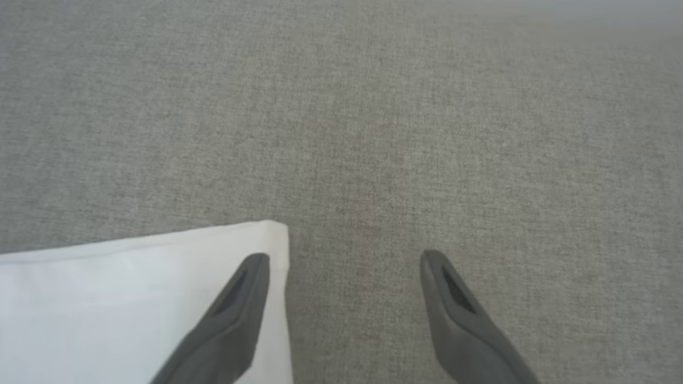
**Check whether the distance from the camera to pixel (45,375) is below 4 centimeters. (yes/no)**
no

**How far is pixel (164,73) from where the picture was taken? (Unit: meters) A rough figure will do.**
0.17

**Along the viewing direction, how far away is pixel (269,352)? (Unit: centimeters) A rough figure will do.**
11

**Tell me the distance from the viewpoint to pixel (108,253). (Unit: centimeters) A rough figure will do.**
13

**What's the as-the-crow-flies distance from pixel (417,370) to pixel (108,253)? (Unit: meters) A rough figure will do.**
0.11

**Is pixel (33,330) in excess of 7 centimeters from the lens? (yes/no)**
yes

